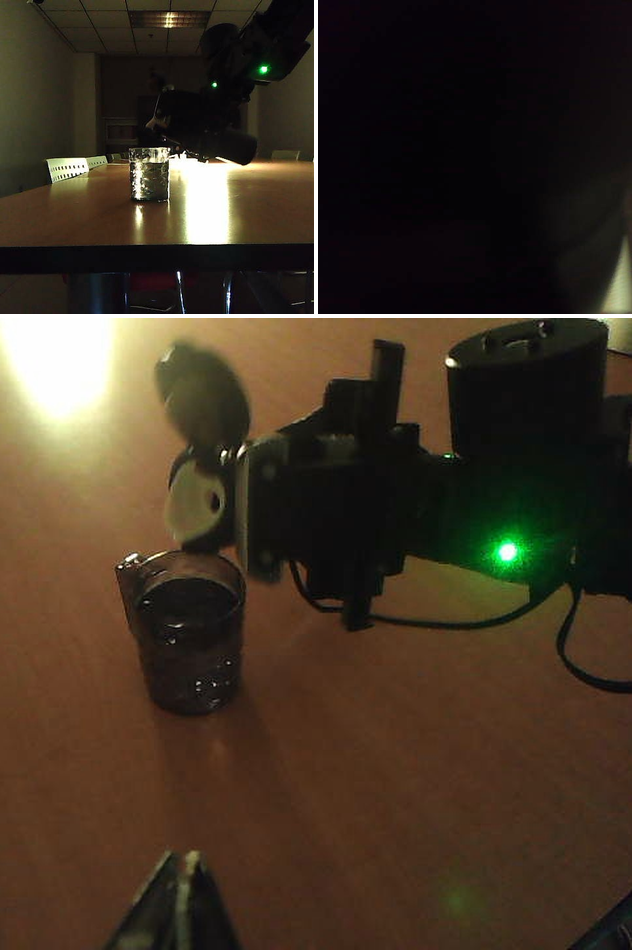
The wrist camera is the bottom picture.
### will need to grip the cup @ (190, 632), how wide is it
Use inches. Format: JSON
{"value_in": 3.0}

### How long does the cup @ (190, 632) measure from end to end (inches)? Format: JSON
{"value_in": 4.7}

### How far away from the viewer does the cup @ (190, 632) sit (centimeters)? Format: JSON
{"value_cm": 38.0}

